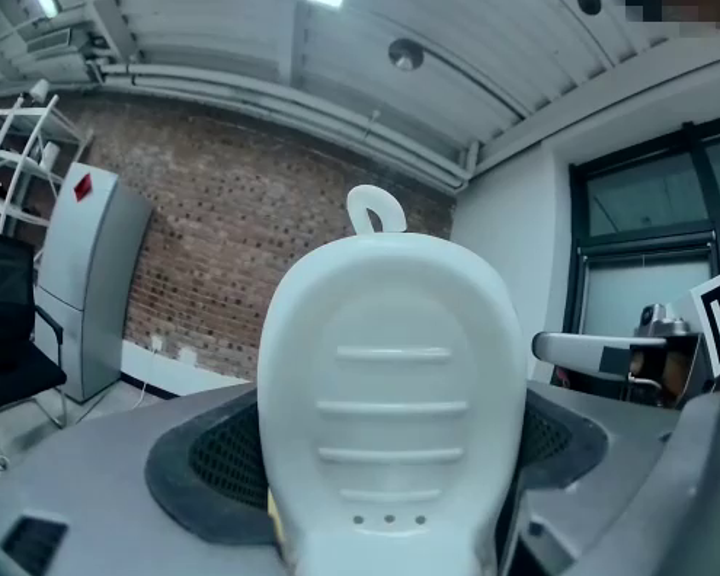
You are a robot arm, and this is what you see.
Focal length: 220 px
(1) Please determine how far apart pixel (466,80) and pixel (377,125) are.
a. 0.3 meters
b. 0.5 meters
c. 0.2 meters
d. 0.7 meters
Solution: d
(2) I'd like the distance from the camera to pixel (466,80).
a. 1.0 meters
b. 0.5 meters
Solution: a
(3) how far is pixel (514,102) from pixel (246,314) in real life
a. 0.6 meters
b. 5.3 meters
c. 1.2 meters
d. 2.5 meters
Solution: d
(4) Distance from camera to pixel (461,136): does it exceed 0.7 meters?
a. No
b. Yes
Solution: b
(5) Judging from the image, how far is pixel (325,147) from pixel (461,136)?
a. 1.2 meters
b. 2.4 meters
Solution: a
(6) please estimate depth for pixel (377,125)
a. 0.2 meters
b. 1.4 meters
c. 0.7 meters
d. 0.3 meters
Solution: b
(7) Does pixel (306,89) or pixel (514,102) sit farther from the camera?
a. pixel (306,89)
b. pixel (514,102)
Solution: a
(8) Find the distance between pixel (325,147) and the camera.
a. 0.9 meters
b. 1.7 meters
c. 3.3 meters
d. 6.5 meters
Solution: b
